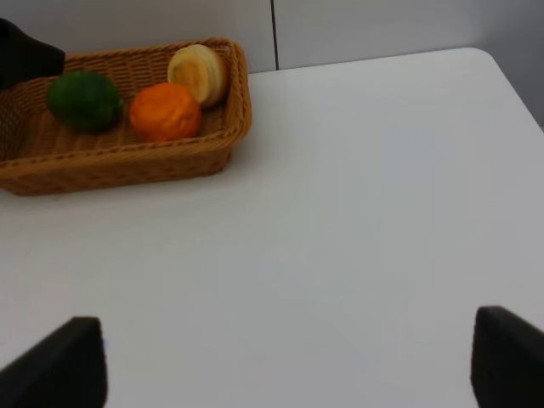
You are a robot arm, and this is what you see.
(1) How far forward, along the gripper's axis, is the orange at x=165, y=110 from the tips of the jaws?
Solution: 42.8 centimetres.
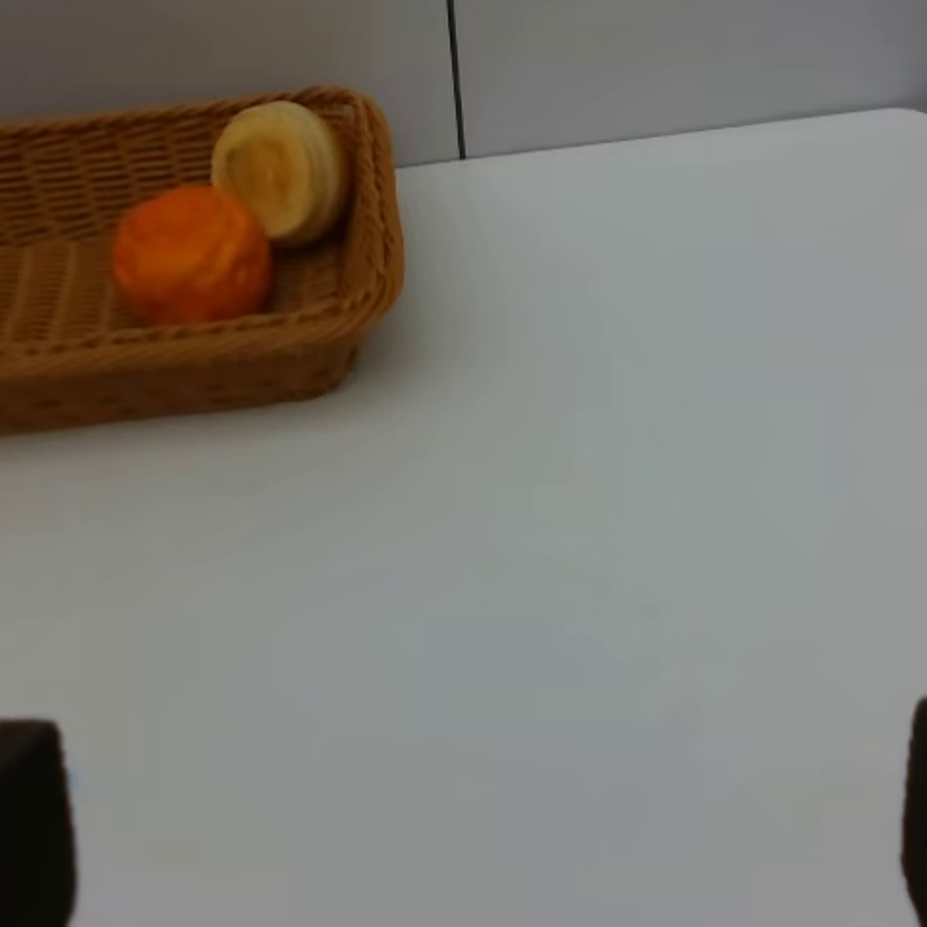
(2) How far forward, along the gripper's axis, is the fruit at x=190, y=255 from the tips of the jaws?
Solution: 42.6 centimetres.
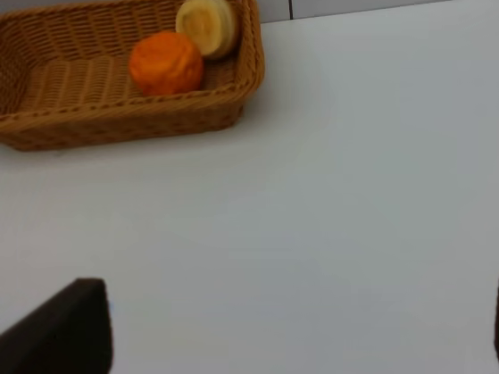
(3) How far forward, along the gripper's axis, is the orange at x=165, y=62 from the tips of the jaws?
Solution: 42.8 centimetres.
